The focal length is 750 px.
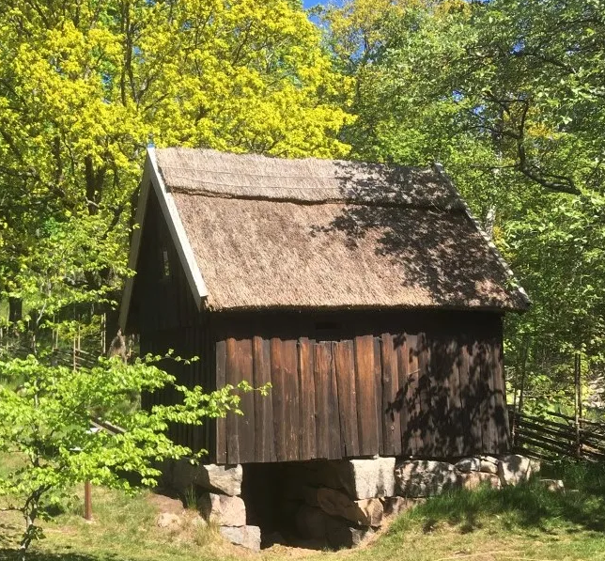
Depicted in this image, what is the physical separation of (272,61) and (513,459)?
1270cm

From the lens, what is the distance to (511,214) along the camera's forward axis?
19930mm

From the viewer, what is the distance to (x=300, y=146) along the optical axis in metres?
18.2

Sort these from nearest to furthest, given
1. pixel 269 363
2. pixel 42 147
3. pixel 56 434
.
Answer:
pixel 56 434 < pixel 269 363 < pixel 42 147

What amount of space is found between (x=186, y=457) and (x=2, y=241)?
277 inches

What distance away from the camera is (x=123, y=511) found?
1214cm

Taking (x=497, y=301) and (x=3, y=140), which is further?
(x=3, y=140)

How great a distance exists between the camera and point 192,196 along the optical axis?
1296 centimetres

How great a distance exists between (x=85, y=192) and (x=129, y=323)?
401 centimetres

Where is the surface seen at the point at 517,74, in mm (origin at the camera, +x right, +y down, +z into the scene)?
(3838, -3684, 13341)

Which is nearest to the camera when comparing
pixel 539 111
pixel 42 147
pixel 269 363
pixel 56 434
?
pixel 56 434

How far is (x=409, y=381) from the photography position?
13.3 metres

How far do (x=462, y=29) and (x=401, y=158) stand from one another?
10.7m

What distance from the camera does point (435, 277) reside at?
13448mm

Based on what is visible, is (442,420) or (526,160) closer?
(442,420)

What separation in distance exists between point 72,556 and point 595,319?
11.3 meters

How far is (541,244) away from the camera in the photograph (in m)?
13.0

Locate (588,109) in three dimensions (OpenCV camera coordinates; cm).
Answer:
(484, -290, 1271)

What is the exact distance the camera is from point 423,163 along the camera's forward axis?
23279 millimetres

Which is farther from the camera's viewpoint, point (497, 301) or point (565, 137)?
point (565, 137)

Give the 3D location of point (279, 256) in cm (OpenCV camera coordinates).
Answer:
(-39, -42, 1270)

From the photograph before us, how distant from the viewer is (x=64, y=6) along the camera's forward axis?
1729cm

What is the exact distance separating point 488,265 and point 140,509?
7.58 meters
